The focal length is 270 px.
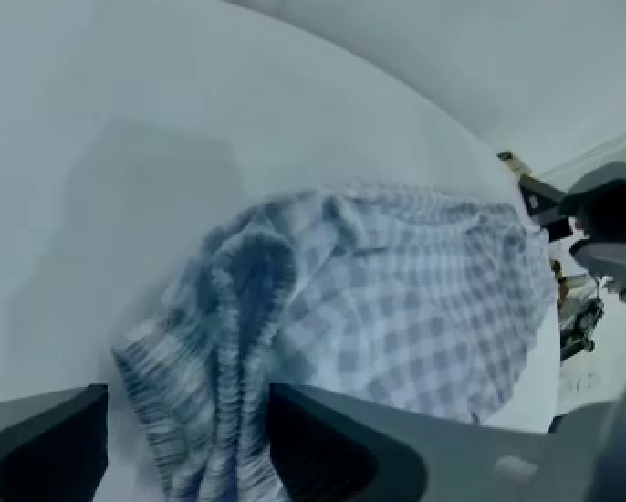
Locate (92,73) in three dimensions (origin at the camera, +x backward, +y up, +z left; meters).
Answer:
(-0.100, 0.101, 0.109)

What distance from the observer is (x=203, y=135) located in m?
0.135

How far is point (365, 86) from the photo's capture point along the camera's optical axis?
276 mm

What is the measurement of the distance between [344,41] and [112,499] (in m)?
0.483

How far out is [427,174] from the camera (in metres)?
0.296

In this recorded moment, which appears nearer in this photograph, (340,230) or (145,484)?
(145,484)

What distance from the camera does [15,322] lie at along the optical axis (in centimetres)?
5.9

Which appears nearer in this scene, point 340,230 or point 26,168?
point 26,168

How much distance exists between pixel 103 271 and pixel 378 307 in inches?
5.54

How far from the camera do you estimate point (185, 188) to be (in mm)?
121

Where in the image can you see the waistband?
(201, 477)

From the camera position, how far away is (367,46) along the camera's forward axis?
1.181ft

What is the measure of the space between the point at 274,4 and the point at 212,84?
19.7 cm

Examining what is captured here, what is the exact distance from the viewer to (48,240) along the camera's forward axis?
0.244ft

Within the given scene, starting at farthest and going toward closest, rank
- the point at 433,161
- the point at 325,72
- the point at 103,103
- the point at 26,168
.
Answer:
the point at 433,161, the point at 325,72, the point at 103,103, the point at 26,168

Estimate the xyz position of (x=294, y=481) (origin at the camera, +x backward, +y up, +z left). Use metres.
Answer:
(-0.074, -0.071, 0.000)

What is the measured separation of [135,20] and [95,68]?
0.199 ft

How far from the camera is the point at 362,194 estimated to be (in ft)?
0.531
